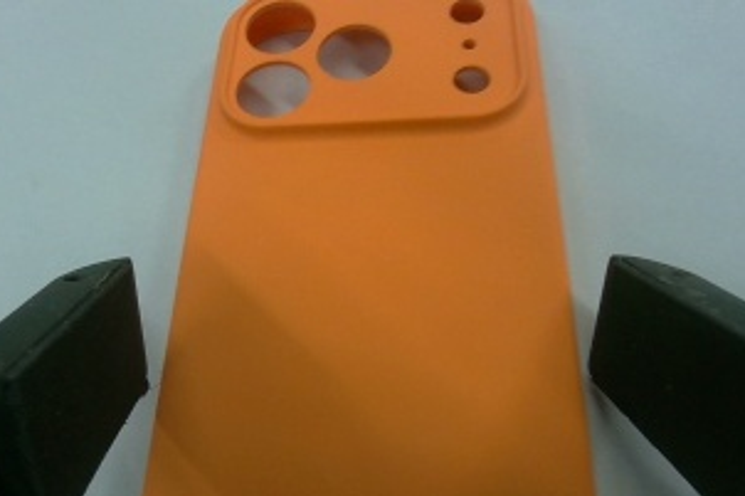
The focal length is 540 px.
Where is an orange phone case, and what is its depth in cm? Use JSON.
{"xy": [371, 460], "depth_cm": 8.4}
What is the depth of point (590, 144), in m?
0.121
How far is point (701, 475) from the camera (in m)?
0.070
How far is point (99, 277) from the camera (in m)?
0.083
